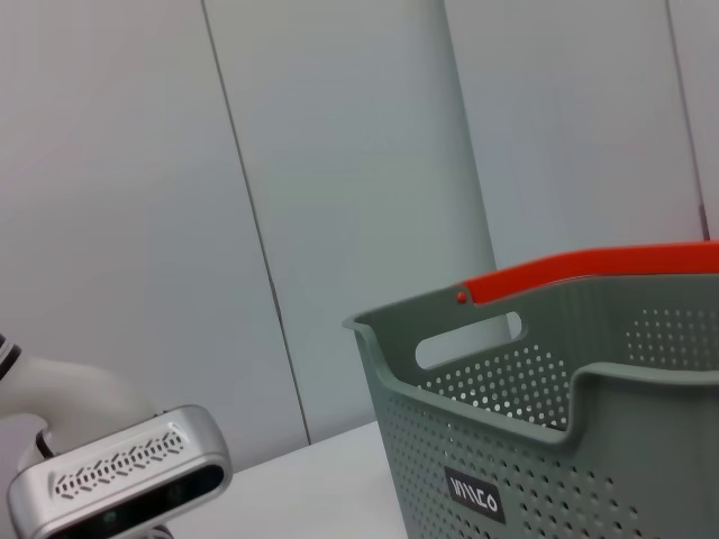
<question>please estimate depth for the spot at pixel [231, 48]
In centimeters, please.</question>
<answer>79.7</answer>
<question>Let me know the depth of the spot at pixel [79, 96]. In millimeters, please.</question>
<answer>740</answer>
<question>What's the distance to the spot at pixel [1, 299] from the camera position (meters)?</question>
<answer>0.727</answer>
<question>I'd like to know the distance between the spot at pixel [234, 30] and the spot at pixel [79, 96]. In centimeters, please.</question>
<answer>18.9</answer>
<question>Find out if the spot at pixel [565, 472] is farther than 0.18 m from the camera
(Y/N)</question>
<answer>Y.</answer>
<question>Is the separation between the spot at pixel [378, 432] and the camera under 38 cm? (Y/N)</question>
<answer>N.</answer>
